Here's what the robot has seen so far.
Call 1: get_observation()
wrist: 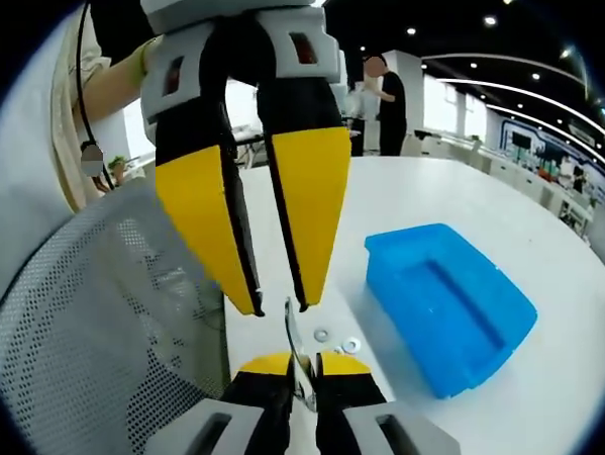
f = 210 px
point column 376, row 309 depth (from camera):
19.0 centimeters
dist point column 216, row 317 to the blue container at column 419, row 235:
24.9 centimeters
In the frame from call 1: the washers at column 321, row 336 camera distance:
16.9 centimeters
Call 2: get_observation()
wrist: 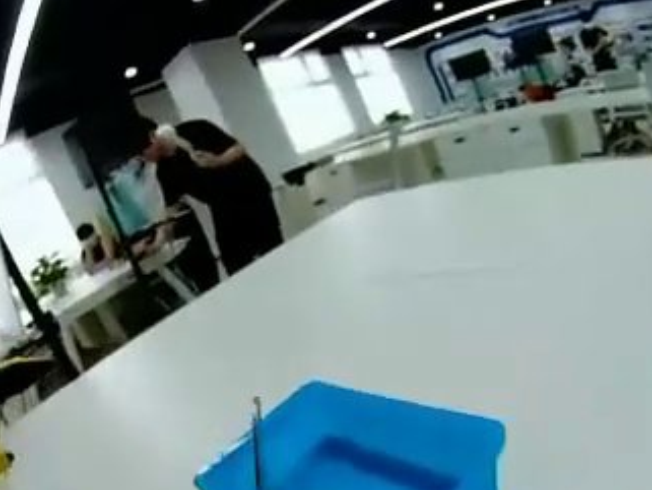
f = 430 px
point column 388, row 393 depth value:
36.0 centimeters
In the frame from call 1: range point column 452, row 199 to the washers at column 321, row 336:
47.7 centimeters
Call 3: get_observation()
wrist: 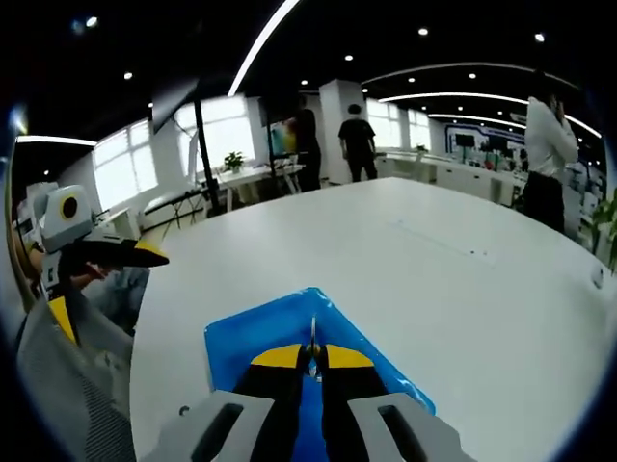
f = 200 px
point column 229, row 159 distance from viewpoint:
268.5 centimeters
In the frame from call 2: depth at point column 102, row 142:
176.7 centimeters
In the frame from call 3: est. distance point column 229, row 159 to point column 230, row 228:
266.8 centimeters
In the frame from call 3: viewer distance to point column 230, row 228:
55.4 centimeters
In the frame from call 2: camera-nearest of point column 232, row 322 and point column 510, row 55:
point column 232, row 322
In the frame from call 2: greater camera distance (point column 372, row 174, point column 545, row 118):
point column 372, row 174
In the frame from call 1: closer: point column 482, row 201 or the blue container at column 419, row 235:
the blue container at column 419, row 235
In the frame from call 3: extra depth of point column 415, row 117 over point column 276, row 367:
468.3 centimeters
